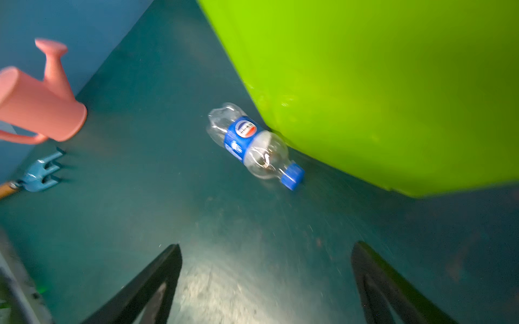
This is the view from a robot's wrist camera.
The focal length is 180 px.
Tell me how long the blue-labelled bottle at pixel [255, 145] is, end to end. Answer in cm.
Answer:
Roughly 15.2 cm.
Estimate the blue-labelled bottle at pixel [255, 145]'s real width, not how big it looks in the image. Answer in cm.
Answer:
Roughly 5.2 cm.
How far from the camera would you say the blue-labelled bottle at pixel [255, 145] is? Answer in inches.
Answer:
Roughly 9.2 in.
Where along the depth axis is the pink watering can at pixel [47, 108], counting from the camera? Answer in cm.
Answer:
Roughly 36.3 cm.
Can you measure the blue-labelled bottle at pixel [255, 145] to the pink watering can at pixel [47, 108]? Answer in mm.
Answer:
Roughly 441 mm.
